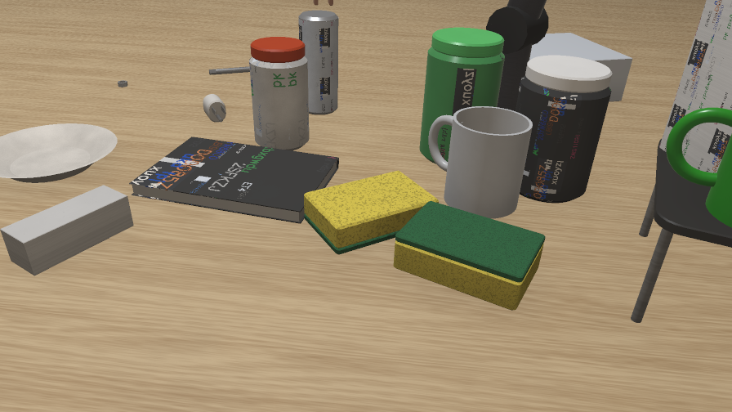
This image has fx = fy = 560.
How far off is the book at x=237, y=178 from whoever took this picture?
The camera is separated from the book at x=237, y=178 by 0.595 m.
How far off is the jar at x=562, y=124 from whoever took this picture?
The camera is separated from the jar at x=562, y=124 by 0.549 m.
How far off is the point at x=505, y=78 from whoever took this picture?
The camera is separated from the point at x=505, y=78 by 0.692 m.
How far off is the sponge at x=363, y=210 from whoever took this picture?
The camera is separated from the sponge at x=363, y=210 by 0.516 m.
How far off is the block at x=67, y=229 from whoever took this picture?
The camera is separated from the block at x=67, y=229 by 0.477 m.
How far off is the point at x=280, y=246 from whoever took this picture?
The camera is separated from the point at x=280, y=246 by 0.514 m.
